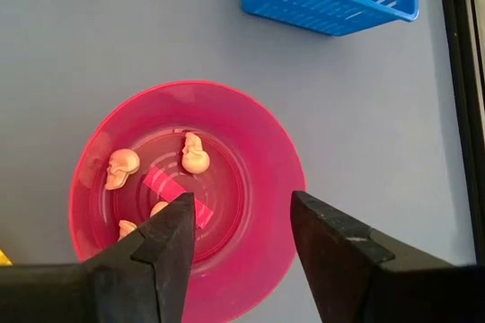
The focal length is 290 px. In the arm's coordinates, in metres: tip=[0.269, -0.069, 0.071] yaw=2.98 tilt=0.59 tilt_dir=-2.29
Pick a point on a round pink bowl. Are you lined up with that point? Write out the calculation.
Round pink bowl: at (246, 185)
Going straight down, the gripper lands at: (191, 206)
Error right in the image ≈ 0.036 m
Error up in the image ≈ 0.014 m
Image right, in the arm's axes = (cos(yaw), sin(yaw)) = (cos(2.98), sin(2.98)) = (-0.987, 0.161)
Image up, in the arm's axes = (-sin(yaw), cos(yaw)) = (-0.161, -0.987)
Move = error right × image right + error up × image up = 0.036 × (-0.987, 0.161) + 0.014 × (-0.161, -0.987) = (-0.038, -0.008) m
Target = tip + move = (0.269, -0.069) + (-0.038, -0.008) = (0.231, -0.077) m
Length of the move = √((-0.038)² + (-0.008)²) = 0.039 m
Lined up (within 0.02 m)? 0.039 ≥ 0.02, so no
